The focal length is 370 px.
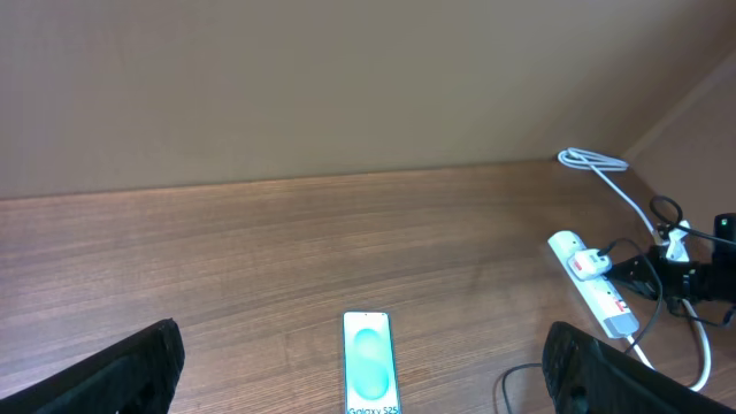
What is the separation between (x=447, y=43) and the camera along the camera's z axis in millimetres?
551

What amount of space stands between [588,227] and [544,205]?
0.101m

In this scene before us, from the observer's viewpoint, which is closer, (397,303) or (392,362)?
(392,362)

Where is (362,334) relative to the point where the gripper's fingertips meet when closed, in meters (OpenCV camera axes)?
(-0.007, 0.146, 0.435)

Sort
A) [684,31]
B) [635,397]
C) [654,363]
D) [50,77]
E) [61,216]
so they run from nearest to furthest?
[635,397]
[50,77]
[61,216]
[654,363]
[684,31]

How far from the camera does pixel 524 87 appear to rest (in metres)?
0.680

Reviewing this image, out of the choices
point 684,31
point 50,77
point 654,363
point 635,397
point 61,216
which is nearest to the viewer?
point 635,397

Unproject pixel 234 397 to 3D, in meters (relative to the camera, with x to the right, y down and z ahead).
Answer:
(-0.164, 0.230, 0.450)

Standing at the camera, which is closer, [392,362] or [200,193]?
[392,362]

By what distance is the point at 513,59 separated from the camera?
2.015ft

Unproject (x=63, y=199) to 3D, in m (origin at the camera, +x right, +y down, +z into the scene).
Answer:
(-0.462, -0.013, 0.558)

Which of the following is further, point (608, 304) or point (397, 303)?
point (608, 304)

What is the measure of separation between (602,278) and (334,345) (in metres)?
0.500

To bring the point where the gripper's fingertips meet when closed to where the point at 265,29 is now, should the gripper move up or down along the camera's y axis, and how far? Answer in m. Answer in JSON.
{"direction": "up", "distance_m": 0.253}

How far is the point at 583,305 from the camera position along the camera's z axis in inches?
25.86

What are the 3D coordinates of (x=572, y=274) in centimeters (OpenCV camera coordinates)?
(37.6, 12.2, 68.4)

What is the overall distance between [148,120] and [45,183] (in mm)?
193

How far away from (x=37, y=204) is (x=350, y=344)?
1.653ft

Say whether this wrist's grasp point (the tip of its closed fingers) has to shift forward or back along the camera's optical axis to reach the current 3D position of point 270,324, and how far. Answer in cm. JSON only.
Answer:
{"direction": "forward", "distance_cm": 41.8}

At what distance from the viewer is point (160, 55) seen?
1.450 ft

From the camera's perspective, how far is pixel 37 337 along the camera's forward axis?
0.442 meters

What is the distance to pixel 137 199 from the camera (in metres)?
0.587

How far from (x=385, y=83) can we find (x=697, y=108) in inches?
28.98

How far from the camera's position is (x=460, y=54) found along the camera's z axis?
57.6 cm

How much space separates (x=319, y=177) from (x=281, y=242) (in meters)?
0.158

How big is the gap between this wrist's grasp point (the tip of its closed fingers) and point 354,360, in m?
0.446

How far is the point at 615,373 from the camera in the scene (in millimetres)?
69
